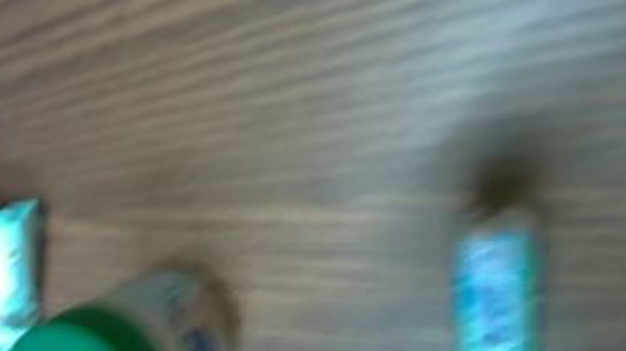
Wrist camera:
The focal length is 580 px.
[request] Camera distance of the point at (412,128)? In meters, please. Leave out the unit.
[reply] 0.260
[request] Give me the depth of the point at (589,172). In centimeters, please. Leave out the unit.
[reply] 23.6
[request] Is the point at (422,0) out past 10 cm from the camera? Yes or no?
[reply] Yes.
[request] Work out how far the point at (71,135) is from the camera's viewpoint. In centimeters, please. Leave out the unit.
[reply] 32.3
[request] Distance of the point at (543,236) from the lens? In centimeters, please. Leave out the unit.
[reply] 24.7
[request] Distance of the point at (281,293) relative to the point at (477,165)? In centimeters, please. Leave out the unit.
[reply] 11.9
